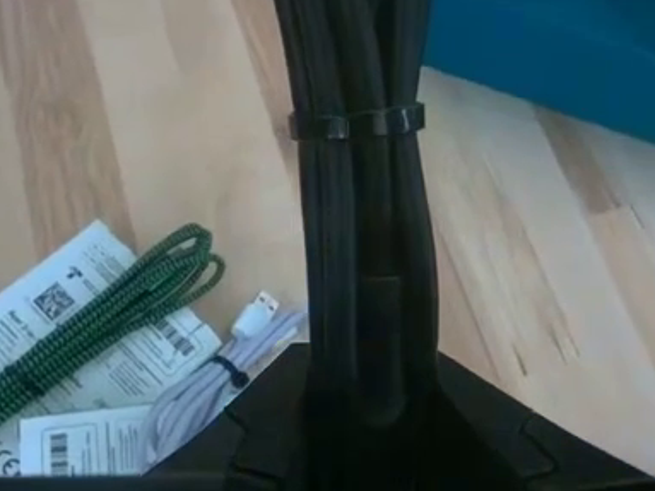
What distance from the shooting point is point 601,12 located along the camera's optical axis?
421 millimetres

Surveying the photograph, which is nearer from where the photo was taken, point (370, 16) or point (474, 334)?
point (370, 16)

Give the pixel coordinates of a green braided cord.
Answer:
[62, 348]

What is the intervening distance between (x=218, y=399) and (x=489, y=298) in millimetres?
164

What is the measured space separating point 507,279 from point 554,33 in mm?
139

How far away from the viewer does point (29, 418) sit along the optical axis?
0.671 feet

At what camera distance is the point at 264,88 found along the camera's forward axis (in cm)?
32.8

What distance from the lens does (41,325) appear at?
23.4 cm

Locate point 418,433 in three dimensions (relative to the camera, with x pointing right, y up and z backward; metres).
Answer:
(0.014, -0.030, -0.088)

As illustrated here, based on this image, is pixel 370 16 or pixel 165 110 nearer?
pixel 370 16

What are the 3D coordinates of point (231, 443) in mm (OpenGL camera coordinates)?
(-11, -24, -64)

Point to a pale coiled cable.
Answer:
(212, 384)

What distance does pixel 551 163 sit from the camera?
35.8 centimetres

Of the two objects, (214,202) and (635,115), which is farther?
(635,115)

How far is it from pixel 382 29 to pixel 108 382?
20.8 cm

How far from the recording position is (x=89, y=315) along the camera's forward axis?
228 mm

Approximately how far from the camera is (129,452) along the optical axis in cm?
21.2

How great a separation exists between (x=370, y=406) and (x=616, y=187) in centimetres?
34.0

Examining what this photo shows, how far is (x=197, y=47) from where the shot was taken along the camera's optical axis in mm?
328
